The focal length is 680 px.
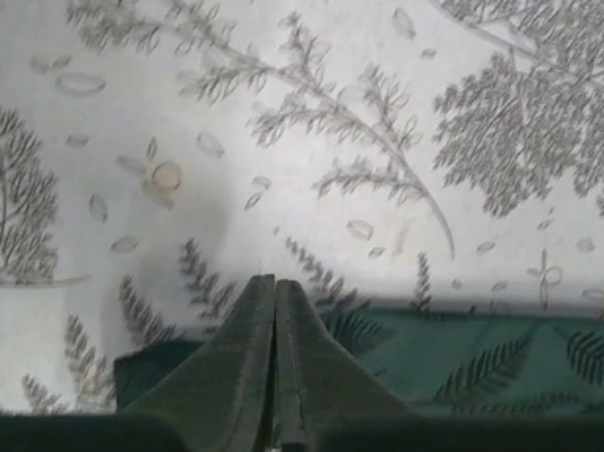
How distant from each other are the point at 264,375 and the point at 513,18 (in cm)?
14.4

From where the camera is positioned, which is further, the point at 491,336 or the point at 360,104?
the point at 491,336

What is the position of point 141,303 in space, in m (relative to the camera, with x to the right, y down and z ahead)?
(-0.044, 0.021, 0.187)

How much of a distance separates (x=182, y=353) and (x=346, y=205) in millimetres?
63

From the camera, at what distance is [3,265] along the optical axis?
0.172 m

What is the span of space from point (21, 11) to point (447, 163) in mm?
122

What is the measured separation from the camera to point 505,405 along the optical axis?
0.226m

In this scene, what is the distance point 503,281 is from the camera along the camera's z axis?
221mm

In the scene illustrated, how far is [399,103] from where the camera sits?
191mm

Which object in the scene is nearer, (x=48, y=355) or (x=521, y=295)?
(x=48, y=355)

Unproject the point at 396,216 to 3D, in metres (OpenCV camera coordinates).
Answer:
(0.028, -0.003, 0.202)

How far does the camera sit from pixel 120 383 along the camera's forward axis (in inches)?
7.47

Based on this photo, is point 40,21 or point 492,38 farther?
point 492,38

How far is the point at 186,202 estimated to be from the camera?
182mm

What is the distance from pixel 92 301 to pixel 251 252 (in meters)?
0.045

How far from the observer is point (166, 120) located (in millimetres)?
173

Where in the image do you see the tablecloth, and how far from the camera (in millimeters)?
[92,57], 163 millimeters

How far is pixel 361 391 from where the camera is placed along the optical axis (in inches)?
3.42
